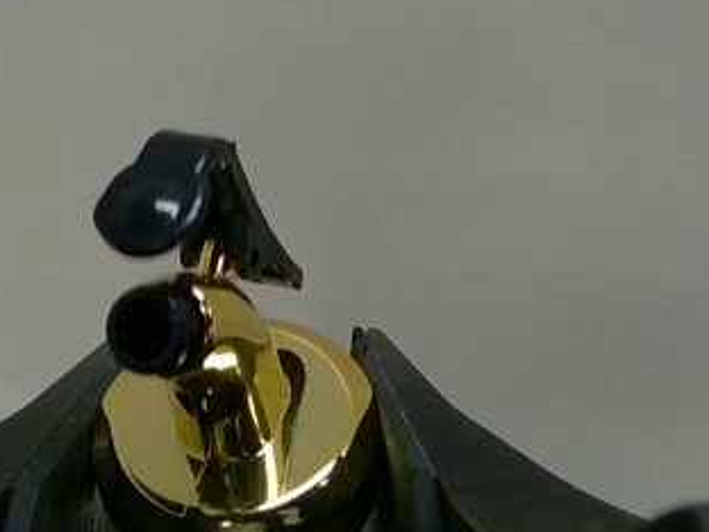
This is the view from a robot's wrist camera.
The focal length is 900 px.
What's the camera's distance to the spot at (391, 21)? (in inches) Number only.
12.3
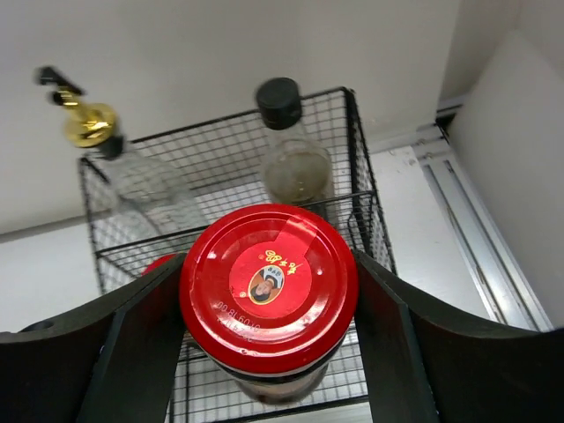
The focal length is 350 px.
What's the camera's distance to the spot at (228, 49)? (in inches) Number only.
15.6
